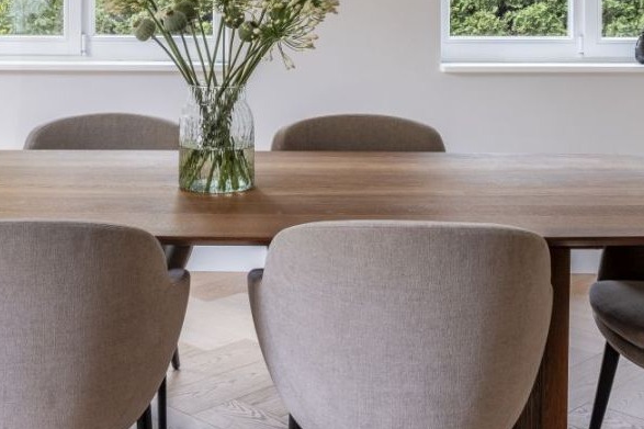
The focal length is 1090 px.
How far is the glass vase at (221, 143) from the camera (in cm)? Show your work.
Opposite edges: (215, 93), (215, 196)
Real span ≈ 24.0 cm
Span in pixels = 196 - 93 = 103 px
Distance from the camera = focal length * real span / span in pixels = 1090 * 24.0 / 103 = 254.0 cm
